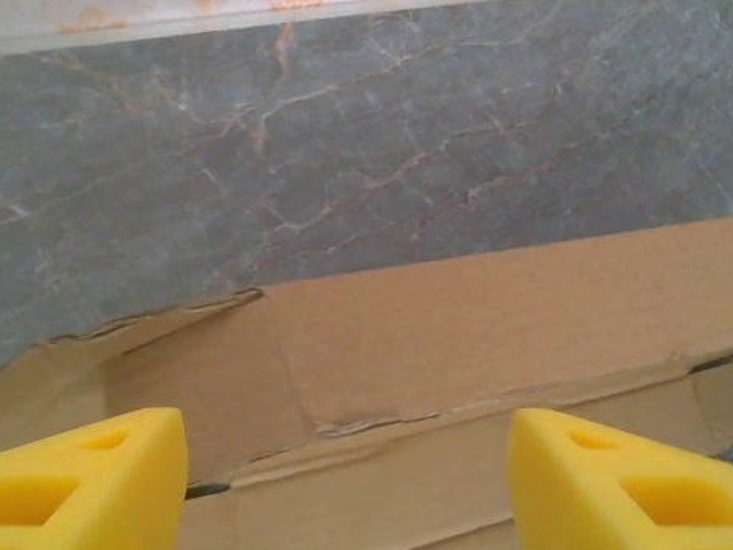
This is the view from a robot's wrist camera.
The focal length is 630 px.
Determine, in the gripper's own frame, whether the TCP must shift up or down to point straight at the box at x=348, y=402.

Down

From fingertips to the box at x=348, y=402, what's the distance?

Approximately 71 millimetres

